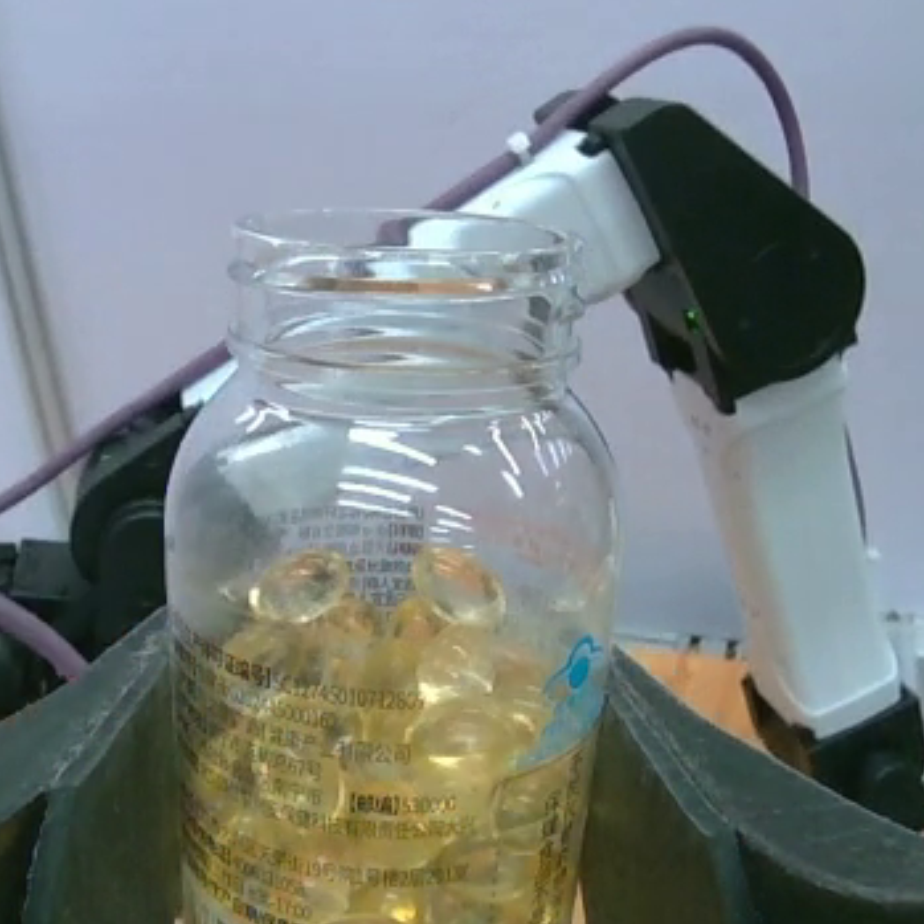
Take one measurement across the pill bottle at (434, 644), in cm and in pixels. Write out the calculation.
Physical size ≈ 4.8 cm
Endpoints: (173, 644), (607, 644)
Apparent size = 607 - 173 = 434 px
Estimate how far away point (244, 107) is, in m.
0.852
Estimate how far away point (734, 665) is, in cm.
79.4
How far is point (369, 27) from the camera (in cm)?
78.8
